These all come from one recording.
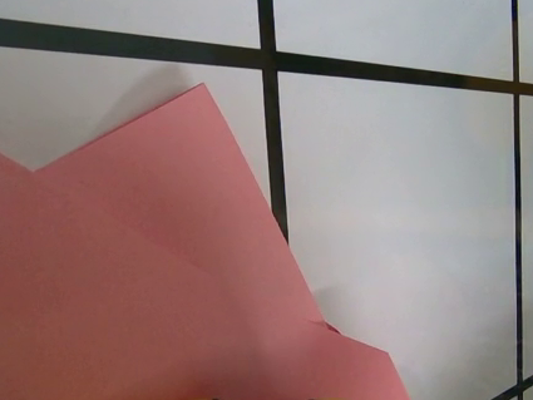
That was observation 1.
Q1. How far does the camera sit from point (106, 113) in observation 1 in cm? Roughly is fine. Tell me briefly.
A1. 8 centimeters from the camera.

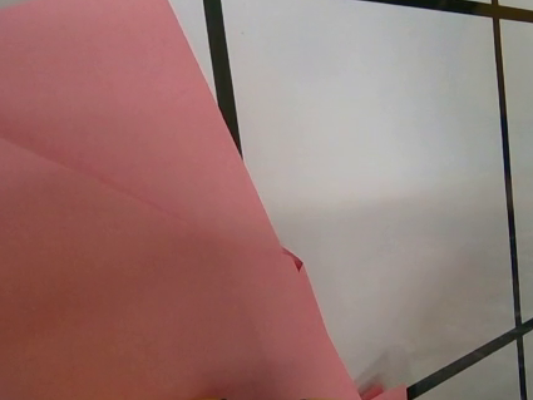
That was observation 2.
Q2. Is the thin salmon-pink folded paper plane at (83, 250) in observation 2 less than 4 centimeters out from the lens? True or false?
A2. false

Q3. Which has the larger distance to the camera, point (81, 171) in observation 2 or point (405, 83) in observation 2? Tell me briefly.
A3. Point (405, 83) in observation 2, by depth.

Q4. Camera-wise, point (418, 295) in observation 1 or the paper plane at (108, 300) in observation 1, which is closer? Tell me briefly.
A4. The paper plane at (108, 300) in observation 1 is the nearer one.

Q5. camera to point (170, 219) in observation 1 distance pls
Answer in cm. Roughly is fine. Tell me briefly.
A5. Depth: 9 centimeters.

